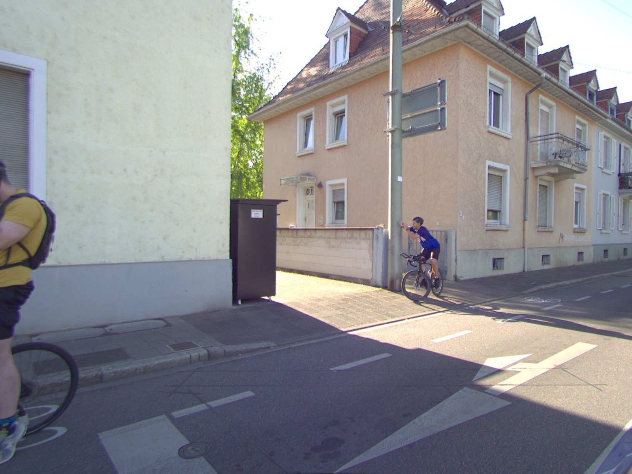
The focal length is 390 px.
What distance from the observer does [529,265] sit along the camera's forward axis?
1480 centimetres

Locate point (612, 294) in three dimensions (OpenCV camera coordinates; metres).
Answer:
(7.60, 1.42, 9.87)

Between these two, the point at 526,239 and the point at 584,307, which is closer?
the point at 584,307

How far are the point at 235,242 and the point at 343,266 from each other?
4.18 metres

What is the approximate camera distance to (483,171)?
505 inches

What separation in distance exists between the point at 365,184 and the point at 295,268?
450 cm

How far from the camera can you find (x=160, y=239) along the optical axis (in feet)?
21.4

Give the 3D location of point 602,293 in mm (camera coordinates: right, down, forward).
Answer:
(7461, 1421, 10008)

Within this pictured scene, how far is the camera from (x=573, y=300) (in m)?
9.08

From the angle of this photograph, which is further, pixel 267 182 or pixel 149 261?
pixel 267 182

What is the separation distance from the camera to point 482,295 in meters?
9.56

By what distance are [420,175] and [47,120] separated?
34.4 ft

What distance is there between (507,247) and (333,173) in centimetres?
732

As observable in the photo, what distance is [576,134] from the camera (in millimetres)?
18031

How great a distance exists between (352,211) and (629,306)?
31.0 ft

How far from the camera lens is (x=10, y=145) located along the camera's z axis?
5.41 metres

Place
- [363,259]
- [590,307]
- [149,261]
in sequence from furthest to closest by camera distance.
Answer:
[363,259] → [590,307] → [149,261]

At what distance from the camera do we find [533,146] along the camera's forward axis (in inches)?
596

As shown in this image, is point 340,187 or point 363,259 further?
point 340,187

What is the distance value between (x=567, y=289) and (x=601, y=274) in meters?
5.05

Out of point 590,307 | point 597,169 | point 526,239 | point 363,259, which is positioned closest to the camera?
point 590,307

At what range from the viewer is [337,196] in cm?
1671

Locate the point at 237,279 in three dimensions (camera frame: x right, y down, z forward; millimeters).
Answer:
(-1477, 776, 7492)
